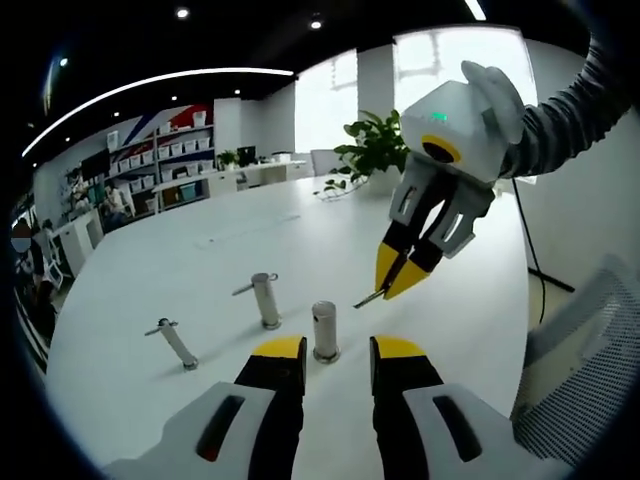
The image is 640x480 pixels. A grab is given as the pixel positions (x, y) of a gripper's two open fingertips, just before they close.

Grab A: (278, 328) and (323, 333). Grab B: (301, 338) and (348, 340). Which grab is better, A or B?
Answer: B

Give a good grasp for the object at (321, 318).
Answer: [[302, 333], [348, 334]]

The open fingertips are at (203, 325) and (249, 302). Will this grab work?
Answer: No

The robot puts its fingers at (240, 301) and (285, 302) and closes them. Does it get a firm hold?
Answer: Yes

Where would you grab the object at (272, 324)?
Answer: [[230, 306], [295, 296]]

